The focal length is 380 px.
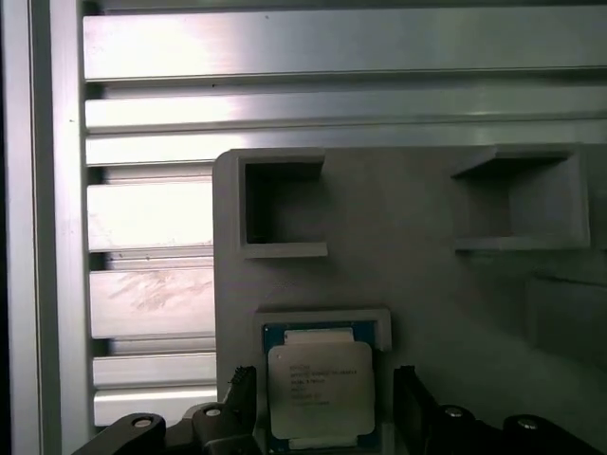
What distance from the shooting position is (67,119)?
0.570ft

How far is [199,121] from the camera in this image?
17.6 cm

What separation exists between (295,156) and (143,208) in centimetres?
8.4

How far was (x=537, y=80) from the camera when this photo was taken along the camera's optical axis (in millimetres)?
181

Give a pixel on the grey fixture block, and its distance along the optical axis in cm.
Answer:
(446, 303), 17.0 cm

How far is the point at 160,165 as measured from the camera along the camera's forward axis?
0.18m

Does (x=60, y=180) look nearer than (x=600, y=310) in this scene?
No

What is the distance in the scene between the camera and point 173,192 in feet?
0.57

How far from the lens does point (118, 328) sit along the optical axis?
0.567 ft

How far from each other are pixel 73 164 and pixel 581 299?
0.730 ft

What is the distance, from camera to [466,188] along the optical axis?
171 millimetres

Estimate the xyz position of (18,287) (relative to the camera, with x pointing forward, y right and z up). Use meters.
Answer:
(0.171, -0.130, -0.025)

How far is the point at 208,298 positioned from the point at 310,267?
50mm

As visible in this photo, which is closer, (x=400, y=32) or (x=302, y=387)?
(x=302, y=387)

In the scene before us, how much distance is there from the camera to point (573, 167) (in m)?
0.13

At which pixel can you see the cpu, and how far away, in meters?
[320,384], 0.152 meters

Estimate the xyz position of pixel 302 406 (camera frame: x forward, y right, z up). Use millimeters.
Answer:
(152, 0, -70)

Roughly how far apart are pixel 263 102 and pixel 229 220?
5.8cm
